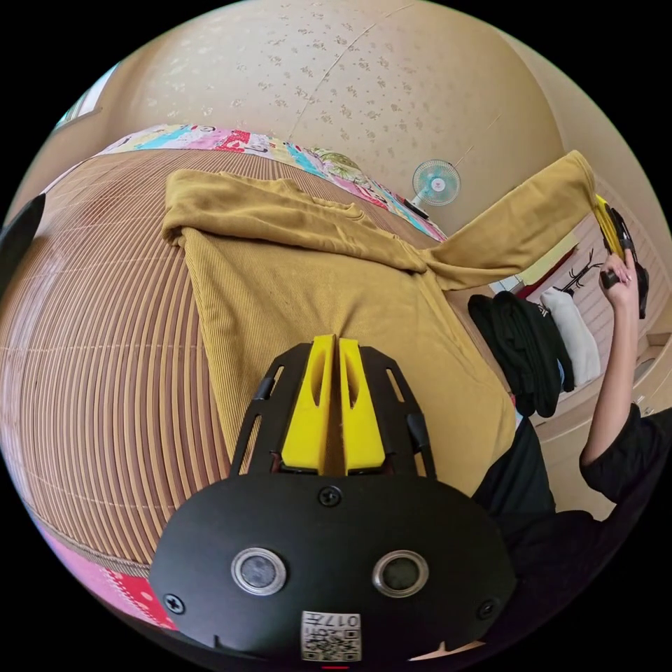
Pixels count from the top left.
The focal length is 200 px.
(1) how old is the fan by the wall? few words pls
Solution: Can't tell from the photo.
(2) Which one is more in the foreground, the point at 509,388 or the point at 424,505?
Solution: the point at 424,505
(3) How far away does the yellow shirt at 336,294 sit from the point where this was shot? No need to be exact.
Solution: about 247 mm
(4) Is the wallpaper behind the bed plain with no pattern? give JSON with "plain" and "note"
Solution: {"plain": false, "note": "the wallpaper has a small repeating printed pattern"}
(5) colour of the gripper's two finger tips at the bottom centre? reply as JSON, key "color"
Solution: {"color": "yellow"}
